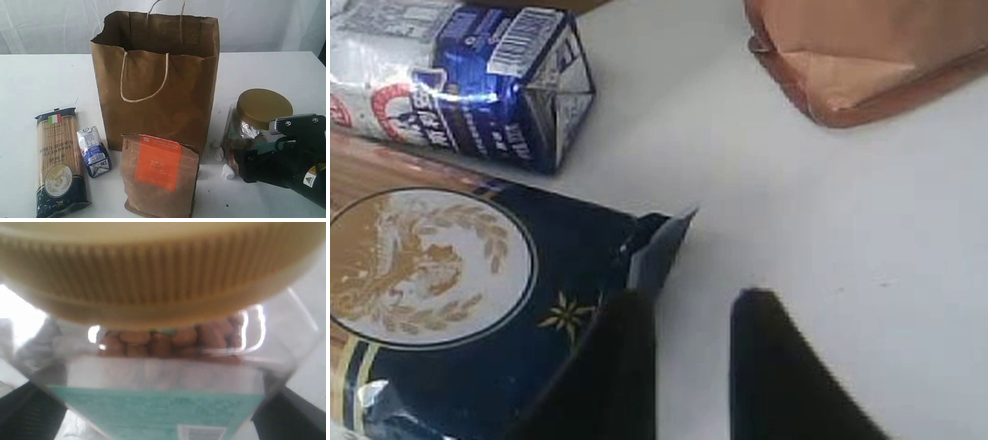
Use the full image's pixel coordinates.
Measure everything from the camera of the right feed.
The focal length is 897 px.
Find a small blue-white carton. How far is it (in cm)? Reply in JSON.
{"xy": [446, 74], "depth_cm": 29.5}
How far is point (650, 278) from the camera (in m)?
0.26
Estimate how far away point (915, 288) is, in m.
0.26
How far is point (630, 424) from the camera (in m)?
0.08
